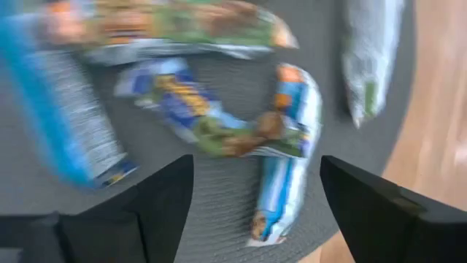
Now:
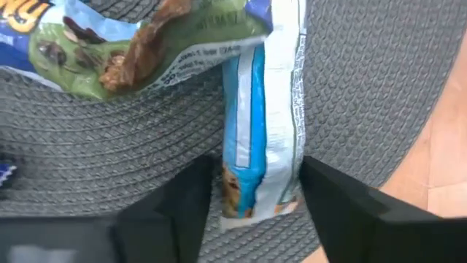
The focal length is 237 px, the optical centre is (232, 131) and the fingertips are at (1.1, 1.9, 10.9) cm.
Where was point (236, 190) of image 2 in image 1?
[264, 223]
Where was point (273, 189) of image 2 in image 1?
[281, 227]
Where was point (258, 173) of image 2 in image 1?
[276, 216]
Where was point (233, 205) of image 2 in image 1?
[259, 232]
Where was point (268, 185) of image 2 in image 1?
[280, 224]
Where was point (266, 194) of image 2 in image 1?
[277, 229]
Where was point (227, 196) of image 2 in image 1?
[257, 226]
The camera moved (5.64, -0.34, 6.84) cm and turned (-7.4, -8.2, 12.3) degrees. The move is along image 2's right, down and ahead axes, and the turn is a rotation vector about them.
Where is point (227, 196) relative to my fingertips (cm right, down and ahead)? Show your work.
In image 1: (257, 226)
Lens distortion: small
Corrected for the turn = (257, 226) rotated by (7.4, 8.2, -12.3) degrees = (307, 184)
Shift in x = 307 - 227 = 80 px
Pixels from centre = 307 - 232 = 75 px
Depth = (focal length × move right - pixels from centre × move ahead) / shift = (237 × 5.64 - 75 × 6.84) / 80 = (1336.68 - 513) / 80 = 823.68 / 80 = 10.3 cm
Right of the camera = (x - centre x) × depth / focal length = (227 - 232) × 10.3 / 237 = -0.2 cm
Down from the camera = (y - centre y) × depth / focal length = (196 - 131) × 10.3 / 237 = 2.8 cm
From the fingertips = (right, down, depth) - fingertips = (-0.2, 2.8, 10.3) - (1.1, 1.9, 10.9) = (-1.3, 0.9, -0.6) cm
Between the fingers? yes
